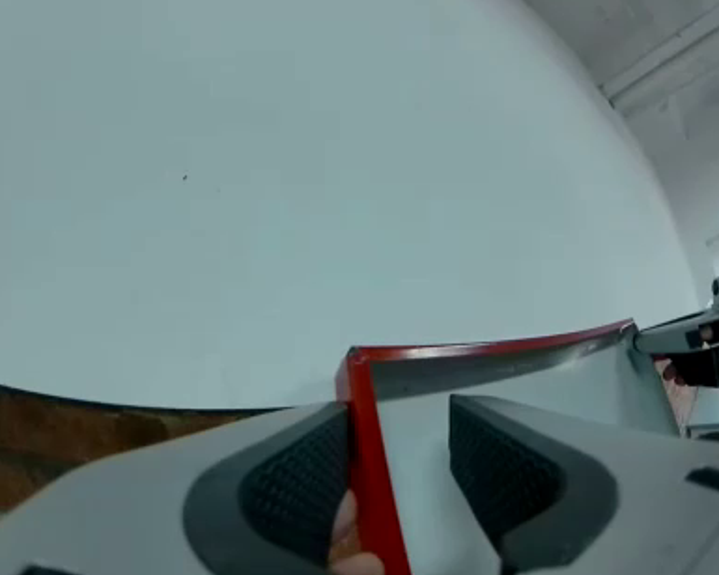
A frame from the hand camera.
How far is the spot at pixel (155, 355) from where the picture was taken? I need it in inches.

About 4.4 in

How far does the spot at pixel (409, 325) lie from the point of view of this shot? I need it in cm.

About 16.7 cm

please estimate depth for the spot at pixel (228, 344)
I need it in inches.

About 4.9 in

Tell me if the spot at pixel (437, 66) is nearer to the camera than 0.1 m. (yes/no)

No

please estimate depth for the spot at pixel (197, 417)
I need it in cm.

About 11.3 cm

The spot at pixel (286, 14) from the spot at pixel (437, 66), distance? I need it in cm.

About 17.8 cm

